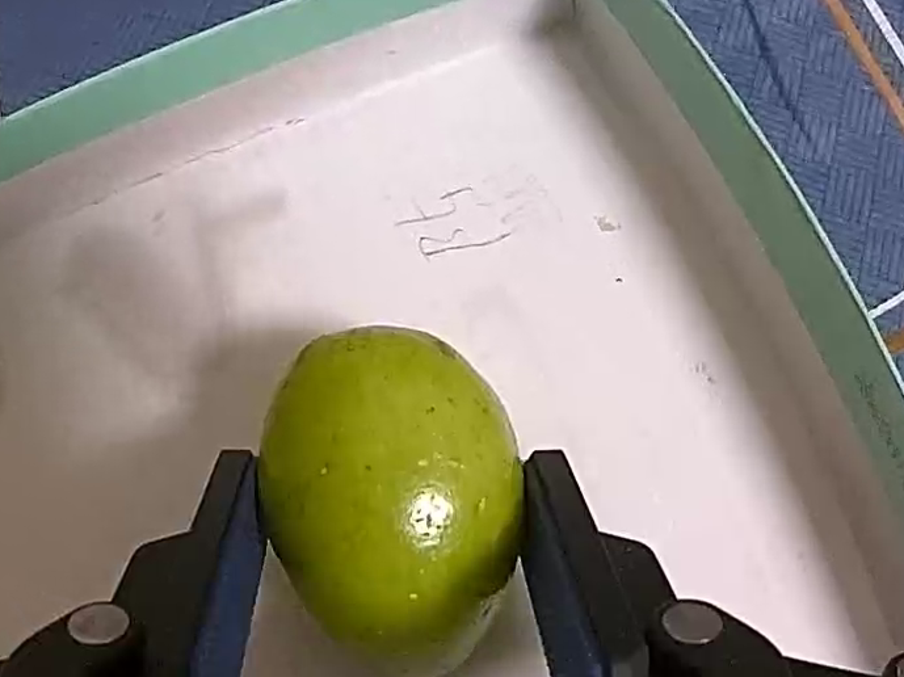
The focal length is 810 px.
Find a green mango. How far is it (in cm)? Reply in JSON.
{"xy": [389, 495], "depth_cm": 10.0}
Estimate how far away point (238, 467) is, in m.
0.110
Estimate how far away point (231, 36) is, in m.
0.146
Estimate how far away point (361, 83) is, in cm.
16.6
